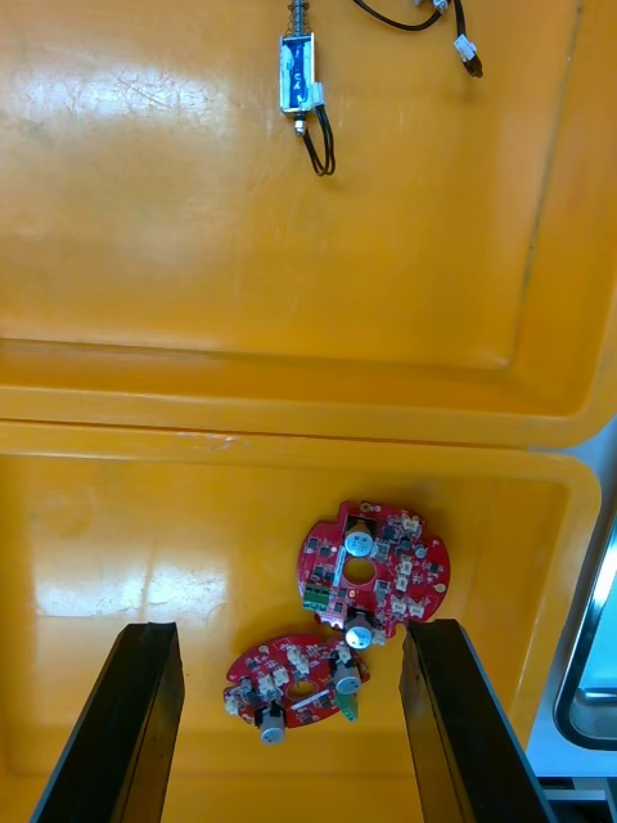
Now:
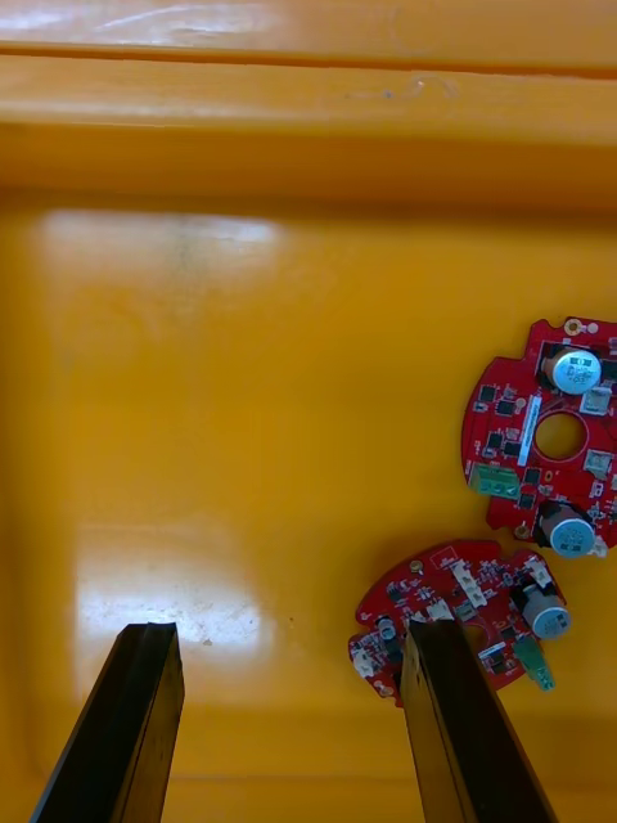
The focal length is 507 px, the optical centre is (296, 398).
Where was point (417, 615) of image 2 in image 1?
[266, 676]
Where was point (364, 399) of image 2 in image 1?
[233, 543]
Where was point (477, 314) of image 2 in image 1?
[306, 494]
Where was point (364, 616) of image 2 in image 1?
[232, 677]
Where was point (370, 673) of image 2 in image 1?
[236, 712]
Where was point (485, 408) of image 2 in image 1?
[311, 551]
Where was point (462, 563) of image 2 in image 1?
[294, 647]
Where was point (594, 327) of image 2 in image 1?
[378, 508]
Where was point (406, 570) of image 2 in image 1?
[257, 651]
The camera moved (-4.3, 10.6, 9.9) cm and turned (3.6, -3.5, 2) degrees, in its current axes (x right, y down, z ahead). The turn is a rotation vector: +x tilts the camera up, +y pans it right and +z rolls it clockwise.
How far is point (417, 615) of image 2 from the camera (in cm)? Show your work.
Match in image 1: (266, 676)
Lens distortion: small
With the camera's turn undone = (266, 676) rotated by (-3.6, 3.5, -2) degrees = (307, 719)
Shift in x = 307 - 417 = -110 px
Pixels from centre = 307 - 296 = 11 px
Depth = (focal length * move right - pixels from centre * move ahead) / shift = (507 * (-4.3) - 11 * 9.9) / (-110) = (-2180.1 - 108.9) / (-110) = -2289 / (-110) = 20.8 cm
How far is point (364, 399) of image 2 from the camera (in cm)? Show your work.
Match in image 1: (233, 543)
Lens distortion: small
With the camera's turn undone = (233, 543) rotated by (-3.6, 3.5, -2) degrees = (269, 579)
Shift in y = 579 - 399 = 180 px
Pixels from centre = 579 - 398 = 181 px
Depth = (focal length * move down - pixels from centre * move ahead) / shift = (507 * 10.6 - 181 * 9.9) / 180 = (5374.2 - 1791.9) / 180 = 3582.3 / 180 = 19.9 cm
